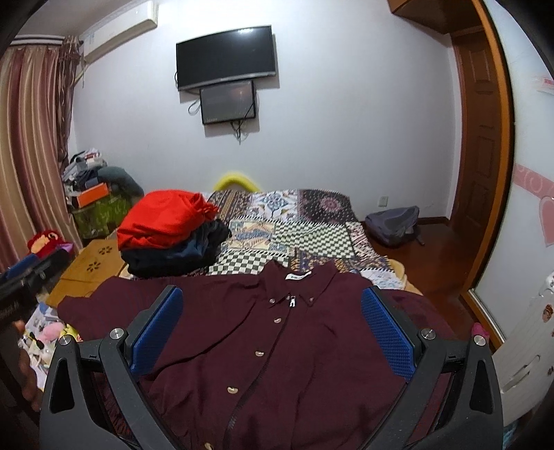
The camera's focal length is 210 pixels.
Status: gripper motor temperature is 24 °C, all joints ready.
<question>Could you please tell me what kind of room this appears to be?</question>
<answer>It appears to be a lived-in bedroom with a bed in the middle.</answer>
<question>What's the camera's distance to the spot located at column 394, row 225?</question>
<answer>1.410 metres</answer>
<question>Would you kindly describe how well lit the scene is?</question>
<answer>The scene is fairly brightly and evenly lit, so the main items are easy to see.</answer>
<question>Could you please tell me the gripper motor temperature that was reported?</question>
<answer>24 °C</answer>
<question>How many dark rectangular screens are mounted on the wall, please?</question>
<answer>There are two dark rectangular screens on the wall.</answer>
